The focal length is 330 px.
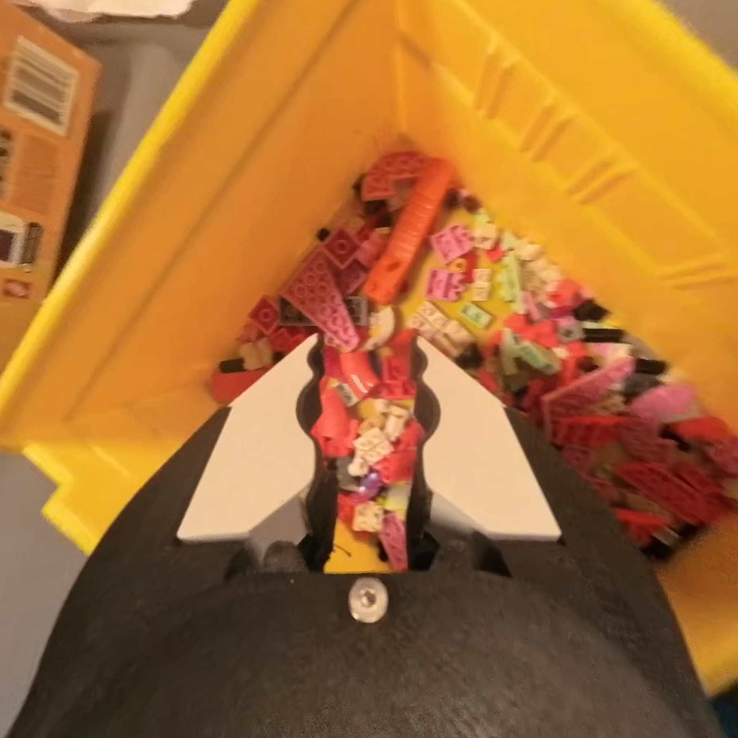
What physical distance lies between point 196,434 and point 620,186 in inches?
5.76

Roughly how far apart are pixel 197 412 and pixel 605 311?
21.9 cm

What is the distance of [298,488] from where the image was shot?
71 millimetres

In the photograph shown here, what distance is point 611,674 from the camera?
0.042 m

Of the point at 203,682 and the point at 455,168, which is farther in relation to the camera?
the point at 455,168

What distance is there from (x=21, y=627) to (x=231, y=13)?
0.417m

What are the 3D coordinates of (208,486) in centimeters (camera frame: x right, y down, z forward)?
(-3.5, 2.5, 7.1)

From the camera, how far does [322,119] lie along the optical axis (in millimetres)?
126

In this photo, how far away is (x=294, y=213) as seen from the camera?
6.05 inches

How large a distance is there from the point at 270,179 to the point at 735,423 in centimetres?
24.0

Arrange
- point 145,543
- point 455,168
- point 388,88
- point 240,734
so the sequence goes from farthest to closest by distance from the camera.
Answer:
1. point 455,168
2. point 388,88
3. point 145,543
4. point 240,734

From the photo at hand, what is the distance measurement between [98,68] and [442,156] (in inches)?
7.53

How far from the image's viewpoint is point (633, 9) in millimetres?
72

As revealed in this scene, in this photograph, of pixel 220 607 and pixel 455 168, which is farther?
pixel 455 168

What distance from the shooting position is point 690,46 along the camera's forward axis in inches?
2.78

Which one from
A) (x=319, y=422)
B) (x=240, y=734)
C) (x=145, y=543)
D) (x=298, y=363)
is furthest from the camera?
(x=319, y=422)

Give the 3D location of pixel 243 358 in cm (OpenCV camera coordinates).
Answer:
(-7.7, -0.6, 20.1)

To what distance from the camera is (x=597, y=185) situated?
0.363ft

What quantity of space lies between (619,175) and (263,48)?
11.0cm

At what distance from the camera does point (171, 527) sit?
0.063 m

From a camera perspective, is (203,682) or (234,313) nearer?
(203,682)

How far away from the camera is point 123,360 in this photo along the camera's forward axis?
13.9 cm

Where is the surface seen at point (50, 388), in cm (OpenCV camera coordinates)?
(-11.4, 0.7, 11.9)
